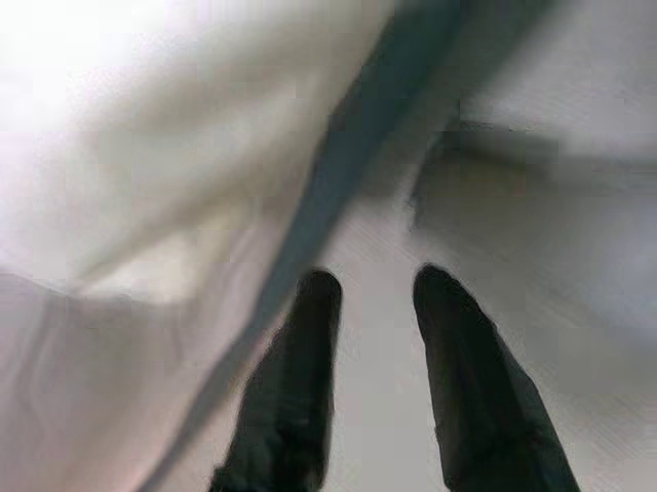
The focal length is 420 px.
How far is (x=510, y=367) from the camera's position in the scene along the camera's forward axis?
0.070 metres

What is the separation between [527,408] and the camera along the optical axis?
6.4cm

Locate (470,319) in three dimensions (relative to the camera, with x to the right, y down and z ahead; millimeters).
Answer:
(26, 14, 79)

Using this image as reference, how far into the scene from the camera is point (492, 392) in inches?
2.67

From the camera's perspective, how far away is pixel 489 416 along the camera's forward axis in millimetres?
66

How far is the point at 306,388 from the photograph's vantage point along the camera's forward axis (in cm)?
6.7

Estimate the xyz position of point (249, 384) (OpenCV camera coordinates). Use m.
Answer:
(-0.014, 0.024, 0.070)

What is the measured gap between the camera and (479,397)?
68mm

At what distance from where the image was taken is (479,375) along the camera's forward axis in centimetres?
7.0

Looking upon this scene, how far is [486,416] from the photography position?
6.6 centimetres

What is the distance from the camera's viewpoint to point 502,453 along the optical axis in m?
0.063
